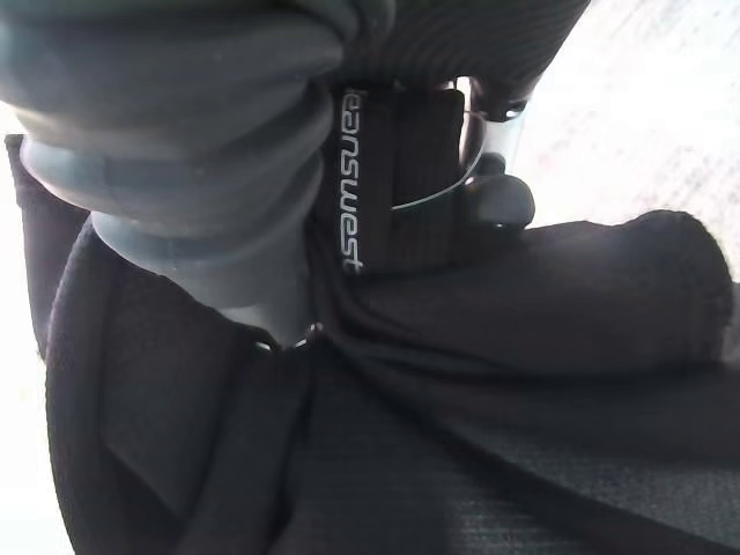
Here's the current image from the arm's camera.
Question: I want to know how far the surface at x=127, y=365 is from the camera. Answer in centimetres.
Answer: Around 7.3 centimetres.

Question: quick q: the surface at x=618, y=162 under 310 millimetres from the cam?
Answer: no

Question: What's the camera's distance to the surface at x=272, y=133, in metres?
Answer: It's about 0.047 metres away.

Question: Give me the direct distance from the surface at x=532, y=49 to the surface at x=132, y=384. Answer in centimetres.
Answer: About 9.9 centimetres, straight-line.

